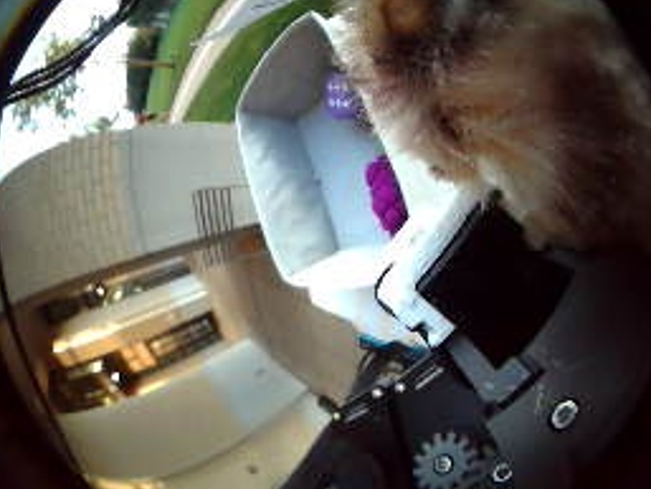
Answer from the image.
| the point at (312,193) range from camera | 38.2 cm |
| distance camera to the point at (252,257) | 259.5 cm |
| true distance the point at (371,302) to the point at (252,257) | 246.0 cm |
| direct distance the point at (371,267)–the point at (312,193) | 21.8 cm |
| the point at (398,158) camera depth | 14.7 cm |
| closer: the point at (371,302) or the point at (371,267) | the point at (371,267) |
| true distance the point at (398,158) to the point at (333,353) | 224.5 cm |
